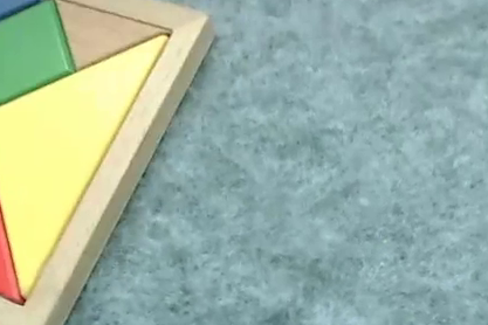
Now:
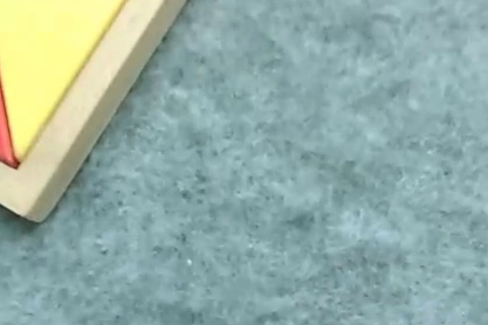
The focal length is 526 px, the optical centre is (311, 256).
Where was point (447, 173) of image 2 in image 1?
[403, 258]
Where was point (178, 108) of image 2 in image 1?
[160, 232]
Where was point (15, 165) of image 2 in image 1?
[22, 302]
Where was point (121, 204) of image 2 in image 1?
[117, 323]
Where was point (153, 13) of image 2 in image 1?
[132, 156]
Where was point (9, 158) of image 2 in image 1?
[16, 296]
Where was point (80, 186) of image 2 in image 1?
[80, 312]
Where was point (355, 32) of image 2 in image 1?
[306, 147]
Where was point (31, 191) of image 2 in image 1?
[36, 322]
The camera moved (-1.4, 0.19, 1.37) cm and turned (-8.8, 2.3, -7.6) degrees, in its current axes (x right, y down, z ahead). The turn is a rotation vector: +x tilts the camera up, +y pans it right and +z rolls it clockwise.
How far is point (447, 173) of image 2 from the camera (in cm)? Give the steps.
Same point in image 1: (403, 258)
Lens distortion: small
Corrected for the turn = (403, 258) rotated by (8.8, -2.3, 7.6) degrees = (386, 188)
Shift in x = 386 - 447 = -61 px
Pixels from centre = 386 - 311 = 75 px
Depth = (focal length * move right - pixels from centre * move ahead) / shift = (526 * (-1.4) - 75 * 1.37) / (-61) = (-736.4 - 102.75) / (-61) = -839.15 / (-61) = 13.8 cm
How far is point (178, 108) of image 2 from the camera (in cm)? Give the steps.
Same point in image 1: (160, 232)
Lens distortion: small
Corrected for the turn = (160, 232) rotated by (8.8, -2.3, 7.6) degrees = (143, 127)
Shift in x = 143 - 178 = -35 px
Pixels from centre = 143 - 311 = -168 px
Depth = (focal length * move right - pixels from centre * move ahead) / shift = (526 * (-1.4) - (-168) * 1.37) / (-35) = (-736.4 - (-230.16)) / (-35) = -506.24 / (-35) = 14.5 cm
